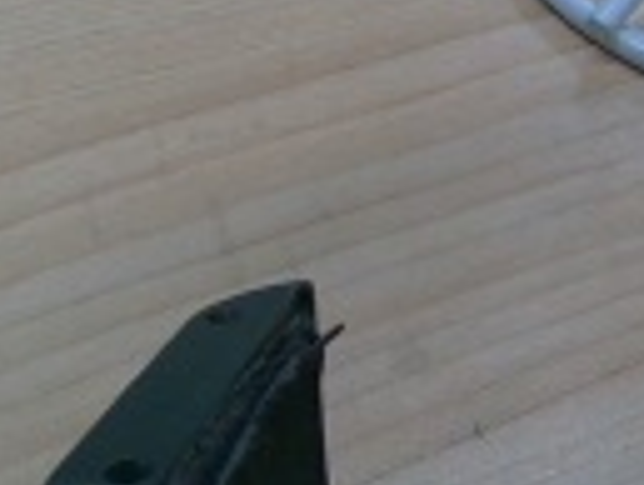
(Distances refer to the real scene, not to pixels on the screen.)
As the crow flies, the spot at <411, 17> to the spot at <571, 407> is 9cm.
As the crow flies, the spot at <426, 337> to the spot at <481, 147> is 4cm.
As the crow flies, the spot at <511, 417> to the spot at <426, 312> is 2cm.
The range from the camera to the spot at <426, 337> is 16cm.
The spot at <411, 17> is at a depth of 20cm.
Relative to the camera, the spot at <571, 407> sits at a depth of 15cm.
